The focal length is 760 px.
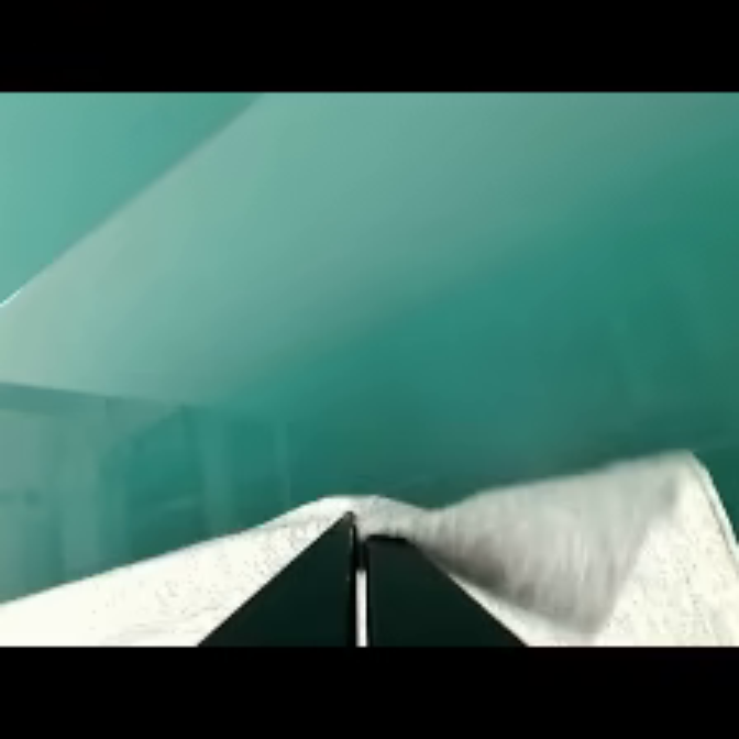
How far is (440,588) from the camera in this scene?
12.3cm

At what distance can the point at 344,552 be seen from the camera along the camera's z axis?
0.462 ft

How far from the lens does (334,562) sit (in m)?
0.136

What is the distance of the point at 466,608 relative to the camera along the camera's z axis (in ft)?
0.382

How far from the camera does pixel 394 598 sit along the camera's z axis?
0.121m

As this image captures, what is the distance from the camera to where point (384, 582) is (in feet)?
0.420

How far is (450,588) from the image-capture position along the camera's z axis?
0.405 ft
